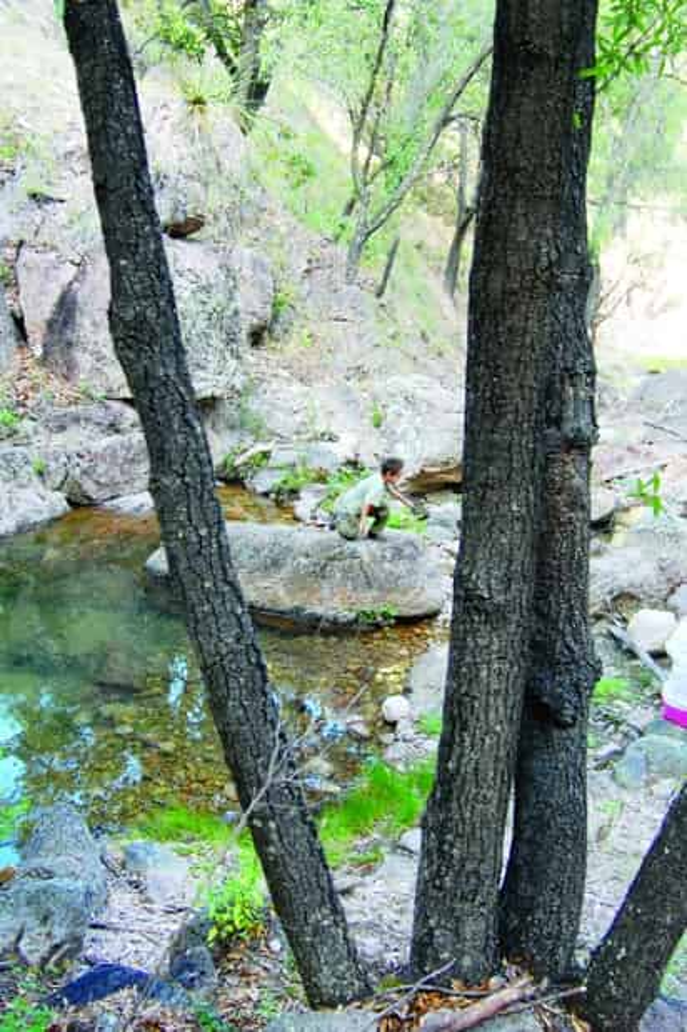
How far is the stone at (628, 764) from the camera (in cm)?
522.7
